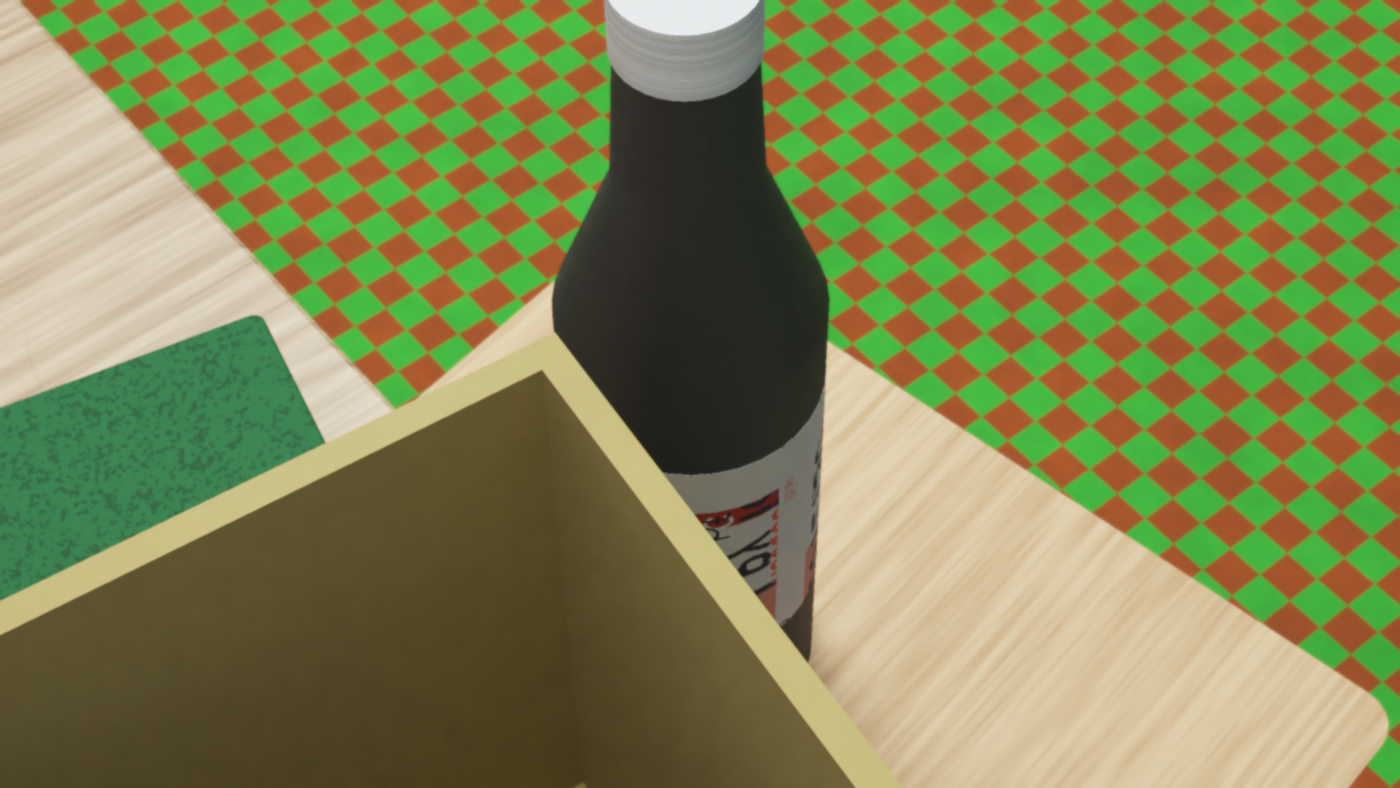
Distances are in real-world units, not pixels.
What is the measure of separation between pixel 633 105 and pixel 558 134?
128.0 centimetres

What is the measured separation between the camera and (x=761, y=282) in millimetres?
489

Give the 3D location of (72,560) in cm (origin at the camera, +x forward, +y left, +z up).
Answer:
(59.6, 15.6, -4.1)

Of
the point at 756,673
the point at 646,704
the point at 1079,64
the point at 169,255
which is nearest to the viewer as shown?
the point at 756,673

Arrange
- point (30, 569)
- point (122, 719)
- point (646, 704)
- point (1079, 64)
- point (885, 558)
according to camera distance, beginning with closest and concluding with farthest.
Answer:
1. point (122, 719)
2. point (646, 704)
3. point (30, 569)
4. point (885, 558)
5. point (1079, 64)

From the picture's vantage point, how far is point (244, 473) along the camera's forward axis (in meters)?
0.612

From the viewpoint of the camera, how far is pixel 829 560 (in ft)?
2.103

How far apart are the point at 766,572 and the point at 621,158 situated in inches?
5.01

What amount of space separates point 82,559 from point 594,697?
0.141 metres

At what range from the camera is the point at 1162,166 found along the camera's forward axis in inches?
66.97

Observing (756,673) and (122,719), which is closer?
(756,673)

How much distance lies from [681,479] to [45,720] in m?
0.142

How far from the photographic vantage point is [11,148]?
73.6 centimetres

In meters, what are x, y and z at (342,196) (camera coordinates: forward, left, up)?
(1.691, 0.252, 0.139)

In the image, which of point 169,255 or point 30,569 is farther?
point 169,255

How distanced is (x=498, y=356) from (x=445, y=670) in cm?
17.5

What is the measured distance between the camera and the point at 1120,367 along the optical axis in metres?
1.592

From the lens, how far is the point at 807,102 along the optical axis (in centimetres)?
174.2

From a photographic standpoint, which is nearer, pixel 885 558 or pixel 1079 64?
pixel 885 558

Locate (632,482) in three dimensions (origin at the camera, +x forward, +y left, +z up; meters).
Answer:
(0.449, 0.013, -0.017)

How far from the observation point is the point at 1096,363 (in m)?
1.594

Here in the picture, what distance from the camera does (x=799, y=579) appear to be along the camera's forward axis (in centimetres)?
57.5
